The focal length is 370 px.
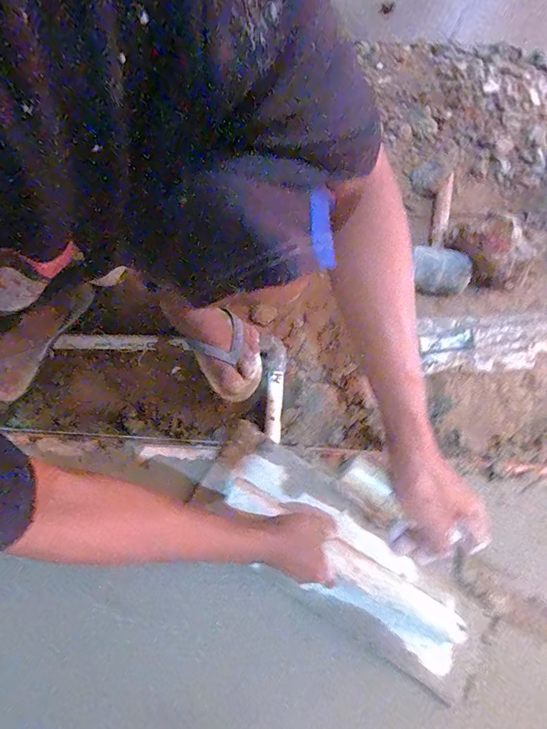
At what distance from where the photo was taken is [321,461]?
56.3 cm

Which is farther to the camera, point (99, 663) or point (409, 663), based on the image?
point (409, 663)

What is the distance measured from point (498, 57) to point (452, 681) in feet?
3.69

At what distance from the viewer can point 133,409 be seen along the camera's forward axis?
66.7 centimetres

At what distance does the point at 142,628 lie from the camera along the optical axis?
44.6 cm

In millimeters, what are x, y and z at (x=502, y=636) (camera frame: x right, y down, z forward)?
(313, 373, 514)

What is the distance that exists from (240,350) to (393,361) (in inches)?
12.07

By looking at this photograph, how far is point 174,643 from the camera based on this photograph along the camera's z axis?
1.510ft

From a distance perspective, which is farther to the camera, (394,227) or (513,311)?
(513,311)

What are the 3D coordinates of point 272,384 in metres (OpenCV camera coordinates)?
(-0.002, 0.034, 0.634)

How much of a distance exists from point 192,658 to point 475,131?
101.8 cm

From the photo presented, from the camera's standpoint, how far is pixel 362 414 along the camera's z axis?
62.8 centimetres

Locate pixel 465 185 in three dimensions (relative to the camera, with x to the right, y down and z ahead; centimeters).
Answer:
(37.3, -34.7, 72.9)

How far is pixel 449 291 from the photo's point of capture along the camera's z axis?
633 millimetres

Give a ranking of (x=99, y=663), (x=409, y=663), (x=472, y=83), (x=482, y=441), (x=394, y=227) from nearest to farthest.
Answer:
1. (x=394, y=227)
2. (x=99, y=663)
3. (x=409, y=663)
4. (x=482, y=441)
5. (x=472, y=83)

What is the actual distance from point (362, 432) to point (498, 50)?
0.86m

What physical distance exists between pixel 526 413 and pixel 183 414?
1.919 ft

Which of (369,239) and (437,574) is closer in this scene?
(369,239)

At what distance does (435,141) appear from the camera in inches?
30.09

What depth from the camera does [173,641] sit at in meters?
0.46

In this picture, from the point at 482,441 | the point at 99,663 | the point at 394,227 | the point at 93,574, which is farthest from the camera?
the point at 482,441

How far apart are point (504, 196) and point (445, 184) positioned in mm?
125

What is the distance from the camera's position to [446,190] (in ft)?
2.29
